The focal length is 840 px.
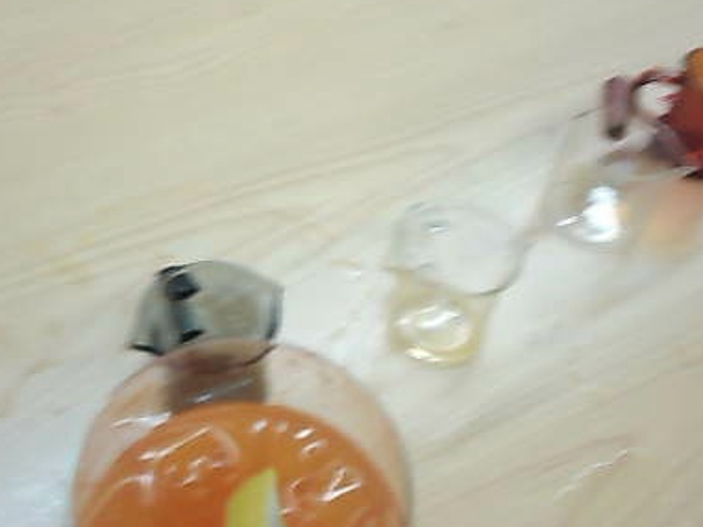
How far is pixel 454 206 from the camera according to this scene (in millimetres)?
495

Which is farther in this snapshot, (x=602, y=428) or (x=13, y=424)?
(x=602, y=428)

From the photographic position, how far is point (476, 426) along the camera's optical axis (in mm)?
399

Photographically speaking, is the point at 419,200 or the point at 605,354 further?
the point at 419,200

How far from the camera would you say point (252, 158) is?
503 mm

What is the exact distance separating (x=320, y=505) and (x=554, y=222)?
0.336 meters

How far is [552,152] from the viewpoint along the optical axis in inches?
21.13

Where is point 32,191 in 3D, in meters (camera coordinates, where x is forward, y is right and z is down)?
(0.465, -0.179, -0.040)

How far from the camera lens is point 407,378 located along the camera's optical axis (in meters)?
0.412

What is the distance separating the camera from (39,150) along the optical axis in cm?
48.7

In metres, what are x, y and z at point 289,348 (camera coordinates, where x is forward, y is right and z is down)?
(0.381, -0.028, 0.039)

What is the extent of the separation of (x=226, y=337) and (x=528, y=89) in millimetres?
316

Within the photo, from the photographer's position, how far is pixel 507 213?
19.54 inches

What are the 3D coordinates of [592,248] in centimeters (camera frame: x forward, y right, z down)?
(48.4, 13.7, -0.8)

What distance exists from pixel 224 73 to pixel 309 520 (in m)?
0.415

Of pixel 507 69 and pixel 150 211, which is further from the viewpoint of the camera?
pixel 507 69

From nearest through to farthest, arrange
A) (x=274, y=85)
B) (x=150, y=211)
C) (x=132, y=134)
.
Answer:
(x=150, y=211) → (x=132, y=134) → (x=274, y=85)

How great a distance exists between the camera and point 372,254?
46.3cm

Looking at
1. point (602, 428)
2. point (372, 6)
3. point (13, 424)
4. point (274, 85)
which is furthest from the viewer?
point (372, 6)

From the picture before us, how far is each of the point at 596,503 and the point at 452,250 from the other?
0.156 metres

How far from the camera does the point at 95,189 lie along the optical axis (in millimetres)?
472

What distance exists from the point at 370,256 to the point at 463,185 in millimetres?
84

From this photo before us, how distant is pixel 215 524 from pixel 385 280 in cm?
27.6
